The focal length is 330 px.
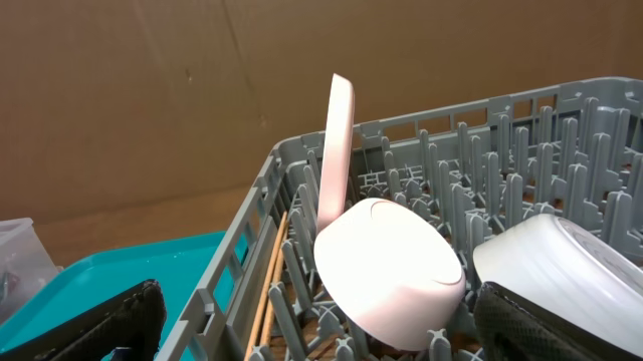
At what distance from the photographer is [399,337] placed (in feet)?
0.668

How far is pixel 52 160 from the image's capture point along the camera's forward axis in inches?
26.12

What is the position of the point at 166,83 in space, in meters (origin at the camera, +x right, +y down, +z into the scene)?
(-0.272, -0.170, 0.578)

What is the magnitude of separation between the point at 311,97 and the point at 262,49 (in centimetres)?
11.4

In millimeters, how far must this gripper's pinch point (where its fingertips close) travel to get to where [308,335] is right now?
232

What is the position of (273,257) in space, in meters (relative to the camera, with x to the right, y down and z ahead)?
(-0.050, 0.088, 0.366)

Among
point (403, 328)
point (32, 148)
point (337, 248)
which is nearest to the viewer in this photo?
point (403, 328)

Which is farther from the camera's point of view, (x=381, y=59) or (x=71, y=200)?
(x=71, y=200)

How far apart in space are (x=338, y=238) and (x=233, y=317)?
0.112 m

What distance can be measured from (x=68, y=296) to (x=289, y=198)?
1.097 feet

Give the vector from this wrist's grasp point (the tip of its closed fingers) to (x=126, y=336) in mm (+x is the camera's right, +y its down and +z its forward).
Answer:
(-46, 3, -17)

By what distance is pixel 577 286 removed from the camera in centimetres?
15.8

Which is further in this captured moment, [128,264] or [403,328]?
[128,264]

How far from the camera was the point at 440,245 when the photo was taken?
252mm

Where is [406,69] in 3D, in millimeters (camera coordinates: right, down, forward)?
(146, -183, 542)

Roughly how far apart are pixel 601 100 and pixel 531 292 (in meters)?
0.413

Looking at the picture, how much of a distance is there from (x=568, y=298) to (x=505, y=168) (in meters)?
0.329

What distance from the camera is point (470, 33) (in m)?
0.513

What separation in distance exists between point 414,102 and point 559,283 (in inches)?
17.53

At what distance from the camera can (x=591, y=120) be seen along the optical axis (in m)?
0.428

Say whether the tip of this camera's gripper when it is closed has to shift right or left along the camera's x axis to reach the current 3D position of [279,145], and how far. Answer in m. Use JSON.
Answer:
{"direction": "left", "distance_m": 0.059}

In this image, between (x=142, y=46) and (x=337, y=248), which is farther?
(x=142, y=46)

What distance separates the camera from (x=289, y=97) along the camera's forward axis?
0.575 metres

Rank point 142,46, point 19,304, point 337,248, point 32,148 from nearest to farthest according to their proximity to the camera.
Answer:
point 337,248 < point 19,304 < point 142,46 < point 32,148

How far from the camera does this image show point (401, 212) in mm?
269

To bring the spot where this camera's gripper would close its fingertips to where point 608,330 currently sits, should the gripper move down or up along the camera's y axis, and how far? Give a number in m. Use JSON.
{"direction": "down", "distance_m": 0.034}

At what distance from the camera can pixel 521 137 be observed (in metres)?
0.404
